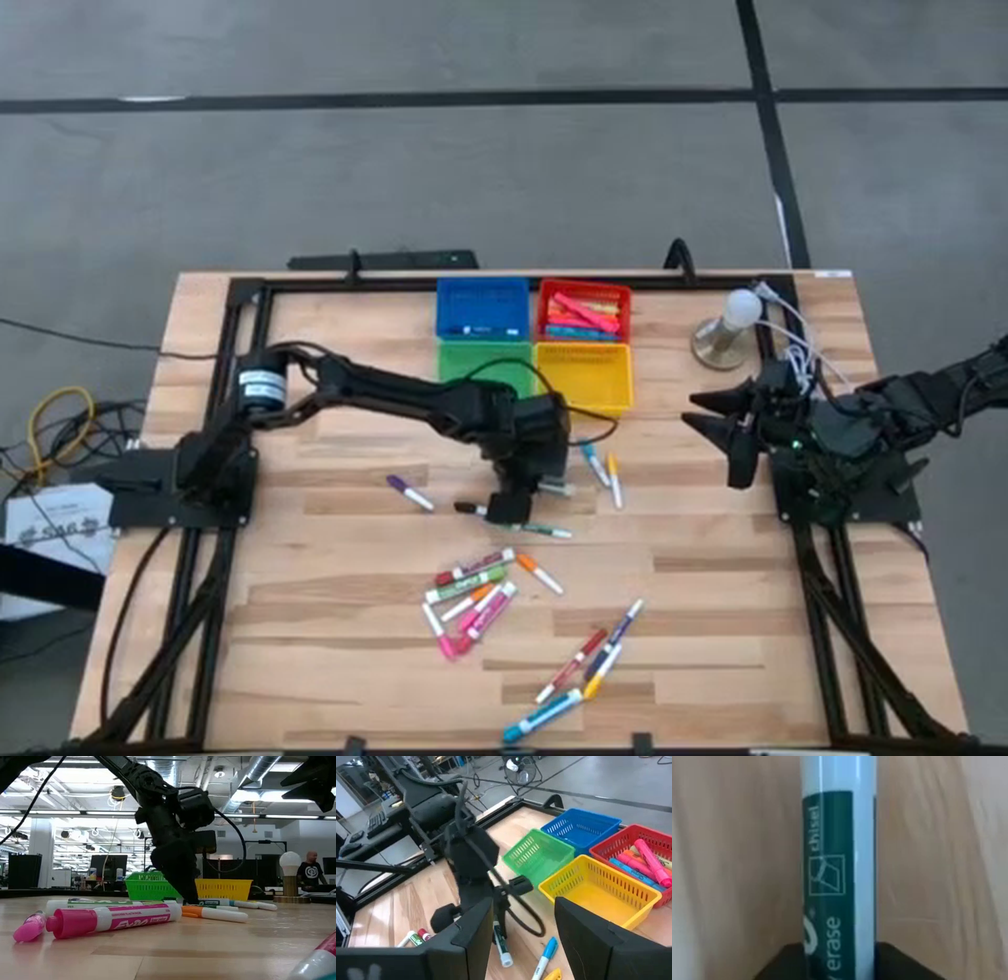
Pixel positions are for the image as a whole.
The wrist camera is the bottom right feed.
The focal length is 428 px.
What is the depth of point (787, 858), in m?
0.10
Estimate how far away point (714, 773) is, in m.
0.09
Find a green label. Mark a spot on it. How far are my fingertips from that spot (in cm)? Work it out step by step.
Where the fingertips would meet: pixel (842, 966), depth ~ 11.0 cm
Green label: pixel (838, 848), depth ~ 8.6 cm
Ahead = object depth - fingertip depth = 8.6 - 11.0 = -2.4 cm
Right of the fingertips ~ -0.3 cm
Down from the fingertips ~ -2.8 cm
Straight-line distance = sqrt(ahead**2 + right**2 + down**2) = sqrt((-2.4)**2 + (-0.3)**2 + (-2.8)**2) = 3.7 cm
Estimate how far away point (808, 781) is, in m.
0.09
